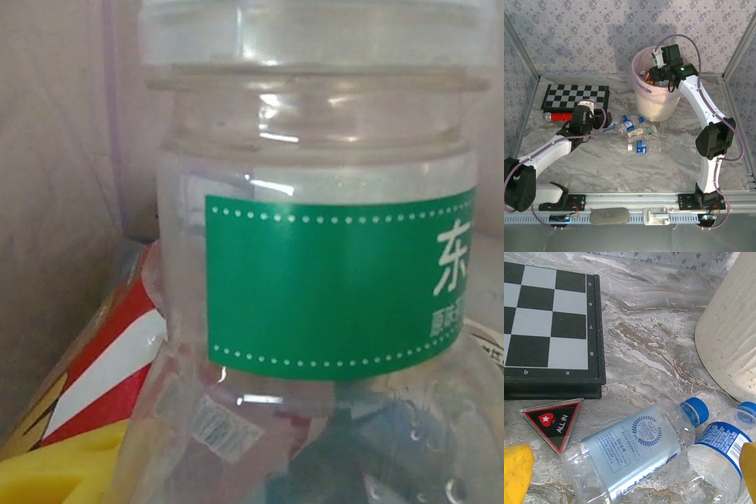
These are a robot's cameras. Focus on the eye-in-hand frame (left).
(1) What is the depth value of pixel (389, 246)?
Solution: approx. 6.4 centimetres
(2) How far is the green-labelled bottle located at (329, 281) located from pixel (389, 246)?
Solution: approx. 0.8 centimetres
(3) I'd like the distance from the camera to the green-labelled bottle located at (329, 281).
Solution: approx. 6.4 centimetres
